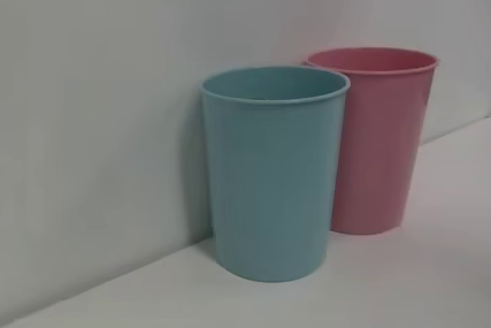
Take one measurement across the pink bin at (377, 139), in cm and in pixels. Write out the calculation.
Real span: about 26.6 cm
Edges: (371, 47), (371, 234)
Apparent span = 234 - 47 = 187 px
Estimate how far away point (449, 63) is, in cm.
82.6
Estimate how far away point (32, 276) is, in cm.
51.9
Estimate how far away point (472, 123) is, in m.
0.974
